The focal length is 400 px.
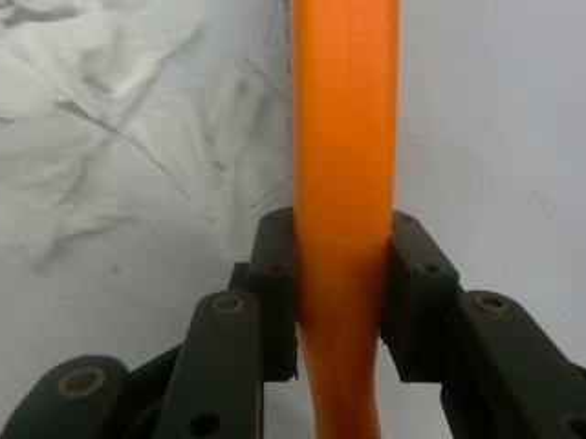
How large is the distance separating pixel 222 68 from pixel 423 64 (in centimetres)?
8.3

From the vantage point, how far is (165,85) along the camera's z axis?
0.164 meters

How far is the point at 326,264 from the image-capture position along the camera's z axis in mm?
87

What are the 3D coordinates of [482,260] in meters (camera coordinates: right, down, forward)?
(0.076, 0.017, 0.159)

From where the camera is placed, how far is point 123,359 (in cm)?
16.0

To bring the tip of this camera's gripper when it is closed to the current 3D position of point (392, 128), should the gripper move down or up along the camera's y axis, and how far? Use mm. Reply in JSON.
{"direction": "up", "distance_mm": 26}

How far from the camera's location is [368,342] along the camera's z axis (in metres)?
0.092

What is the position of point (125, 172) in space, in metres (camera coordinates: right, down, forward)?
(-0.068, -0.019, 0.163)

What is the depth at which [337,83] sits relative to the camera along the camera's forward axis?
0.264 ft

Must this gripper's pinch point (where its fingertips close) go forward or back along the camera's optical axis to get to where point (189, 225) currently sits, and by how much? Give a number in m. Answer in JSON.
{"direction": "forward", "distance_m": 0.049}

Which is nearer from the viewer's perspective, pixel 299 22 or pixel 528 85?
pixel 299 22

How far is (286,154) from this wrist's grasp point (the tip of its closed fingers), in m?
0.060

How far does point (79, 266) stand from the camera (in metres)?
0.162

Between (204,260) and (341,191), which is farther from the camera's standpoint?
(204,260)

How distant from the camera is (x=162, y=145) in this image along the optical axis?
163mm

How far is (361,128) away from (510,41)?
12.3 cm

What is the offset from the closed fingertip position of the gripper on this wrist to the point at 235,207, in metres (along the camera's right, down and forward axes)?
(-0.034, -0.011, 0.048)

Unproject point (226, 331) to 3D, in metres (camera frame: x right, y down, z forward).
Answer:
(-0.011, 0.018, 0.064)

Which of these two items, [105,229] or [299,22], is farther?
[105,229]

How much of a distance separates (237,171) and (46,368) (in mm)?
111

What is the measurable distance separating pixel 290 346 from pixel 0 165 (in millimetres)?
154

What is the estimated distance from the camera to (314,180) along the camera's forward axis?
0.276 ft

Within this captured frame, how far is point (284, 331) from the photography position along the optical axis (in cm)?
7.7

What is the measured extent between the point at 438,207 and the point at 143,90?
13.0 cm
